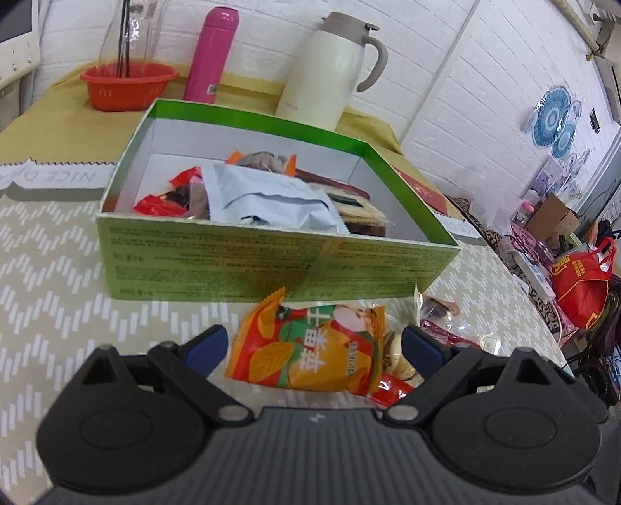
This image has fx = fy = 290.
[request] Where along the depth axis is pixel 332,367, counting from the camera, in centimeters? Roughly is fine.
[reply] It's 17 cm away.
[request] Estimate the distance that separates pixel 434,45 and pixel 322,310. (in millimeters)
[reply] 747 mm or so.
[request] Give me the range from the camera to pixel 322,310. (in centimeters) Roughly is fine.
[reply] Close to 19 cm.
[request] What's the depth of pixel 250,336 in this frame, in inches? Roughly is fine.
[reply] I'd say 7 in.
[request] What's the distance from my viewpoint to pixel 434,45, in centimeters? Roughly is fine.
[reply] Pixel 434,45 sits about 55 cm away.
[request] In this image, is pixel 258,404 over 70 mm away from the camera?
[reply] Yes
